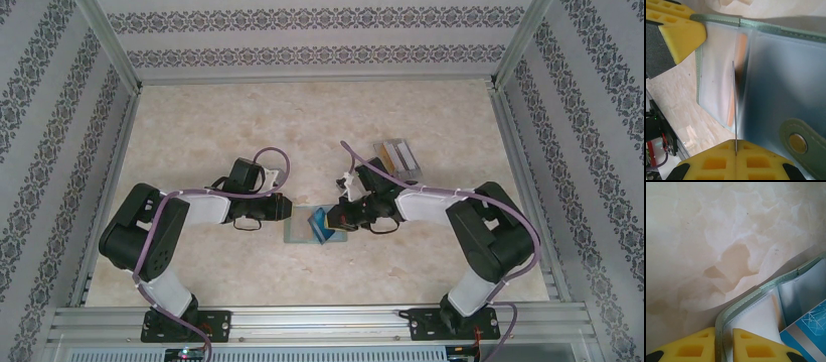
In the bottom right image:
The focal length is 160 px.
1. Report the distance the blue credit card at x=821, y=333 lies ahead of the fingertips along the gripper's heading.
Estimated 2.4 centimeters.
2. how far to the card holder at x=805, y=281 from gripper tips in each direction
That's 7.7 centimeters to the right, 0.5 centimeters up and 6.3 centimeters forward.
3. What side-to-side motion aligns the claw with the blue credit card at x=821, y=333?
Something like 7.8 centimeters to the right.
